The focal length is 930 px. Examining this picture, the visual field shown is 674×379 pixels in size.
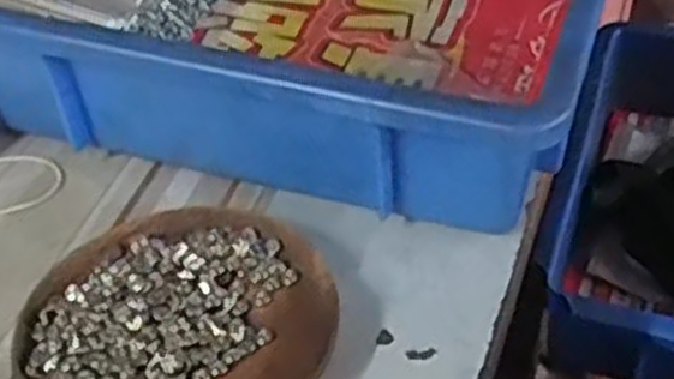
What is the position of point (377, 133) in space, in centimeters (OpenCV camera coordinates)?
(1.6, -2.2, 35.9)

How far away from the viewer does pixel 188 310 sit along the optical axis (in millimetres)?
363

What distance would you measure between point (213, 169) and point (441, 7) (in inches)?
6.94

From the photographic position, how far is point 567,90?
1.139ft

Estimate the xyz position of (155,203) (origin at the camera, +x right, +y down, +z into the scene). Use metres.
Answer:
(-0.081, 0.006, 0.425)

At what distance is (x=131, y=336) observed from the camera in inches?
13.70

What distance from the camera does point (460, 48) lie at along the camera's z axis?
0.498 meters

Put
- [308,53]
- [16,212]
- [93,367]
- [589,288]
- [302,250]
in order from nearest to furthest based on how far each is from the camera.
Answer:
[93,367], [302,250], [16,212], [308,53], [589,288]

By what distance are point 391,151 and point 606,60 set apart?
355mm

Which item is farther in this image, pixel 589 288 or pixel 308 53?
pixel 589 288

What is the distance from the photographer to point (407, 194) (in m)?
0.393

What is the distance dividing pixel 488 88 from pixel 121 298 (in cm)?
21.3

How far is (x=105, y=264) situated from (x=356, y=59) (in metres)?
0.182

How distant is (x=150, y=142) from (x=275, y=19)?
12.6cm

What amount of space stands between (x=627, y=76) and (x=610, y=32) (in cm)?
5.2

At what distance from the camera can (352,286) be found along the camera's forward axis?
38.1cm

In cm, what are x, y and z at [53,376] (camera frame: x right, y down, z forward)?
(-9.9, 6.5, 33.3)

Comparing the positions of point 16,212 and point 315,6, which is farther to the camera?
point 315,6

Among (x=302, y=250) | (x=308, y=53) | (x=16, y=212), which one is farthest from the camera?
(x=308, y=53)

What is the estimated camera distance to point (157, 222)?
1.294ft

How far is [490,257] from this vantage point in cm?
39.1

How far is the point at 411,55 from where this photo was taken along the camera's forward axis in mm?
489

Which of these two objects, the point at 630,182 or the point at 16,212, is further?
the point at 630,182
